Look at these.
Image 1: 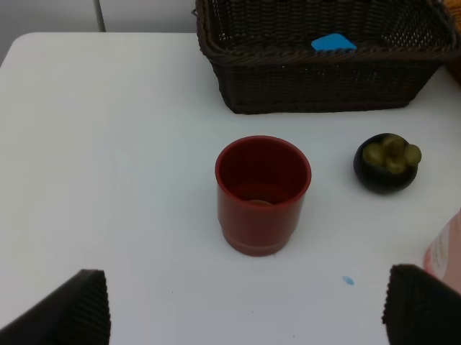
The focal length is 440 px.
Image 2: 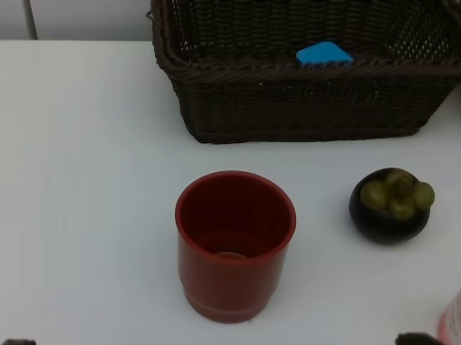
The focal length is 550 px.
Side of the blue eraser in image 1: right.
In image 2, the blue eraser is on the right.
